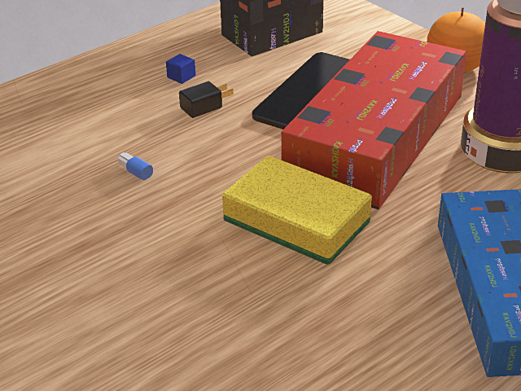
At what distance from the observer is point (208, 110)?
100.7 cm

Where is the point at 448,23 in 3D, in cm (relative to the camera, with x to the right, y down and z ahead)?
(20.4, -18.6, 103.2)

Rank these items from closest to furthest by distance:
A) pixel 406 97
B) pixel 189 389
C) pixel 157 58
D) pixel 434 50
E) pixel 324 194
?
pixel 189 389 → pixel 324 194 → pixel 406 97 → pixel 434 50 → pixel 157 58

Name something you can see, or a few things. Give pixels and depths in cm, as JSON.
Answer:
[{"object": "plug", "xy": [135, 165], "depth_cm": 91.3}, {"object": "sponge", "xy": [297, 208], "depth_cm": 82.8}]

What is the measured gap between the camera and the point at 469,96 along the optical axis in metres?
1.027

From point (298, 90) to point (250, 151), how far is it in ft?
0.375

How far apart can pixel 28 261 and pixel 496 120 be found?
0.443m

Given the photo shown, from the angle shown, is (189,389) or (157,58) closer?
(189,389)

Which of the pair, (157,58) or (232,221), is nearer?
(232,221)

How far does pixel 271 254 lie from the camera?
828 mm

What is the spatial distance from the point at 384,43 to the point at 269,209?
0.279m

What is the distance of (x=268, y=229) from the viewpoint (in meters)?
0.835

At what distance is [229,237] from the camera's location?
84.7cm

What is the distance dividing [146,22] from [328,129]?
197.4 centimetres

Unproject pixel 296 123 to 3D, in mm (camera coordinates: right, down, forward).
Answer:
(34, -67, 889)

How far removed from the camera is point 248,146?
37.80 inches

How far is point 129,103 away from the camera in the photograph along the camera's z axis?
3.376 ft

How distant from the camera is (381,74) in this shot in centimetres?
95.7
